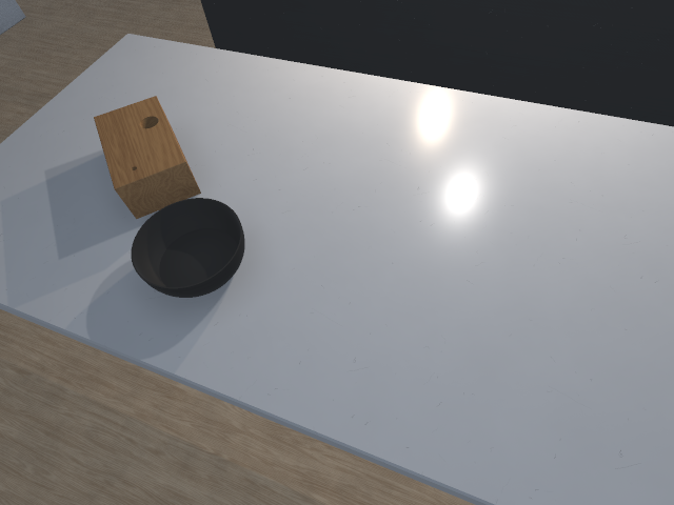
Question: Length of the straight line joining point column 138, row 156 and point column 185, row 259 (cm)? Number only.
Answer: 14

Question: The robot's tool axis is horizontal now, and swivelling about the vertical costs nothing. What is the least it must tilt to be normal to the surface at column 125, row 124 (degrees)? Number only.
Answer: 90

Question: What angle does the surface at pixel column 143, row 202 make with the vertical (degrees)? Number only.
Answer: 0

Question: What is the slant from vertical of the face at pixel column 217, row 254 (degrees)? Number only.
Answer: 90

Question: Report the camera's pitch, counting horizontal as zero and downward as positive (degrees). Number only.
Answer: 56

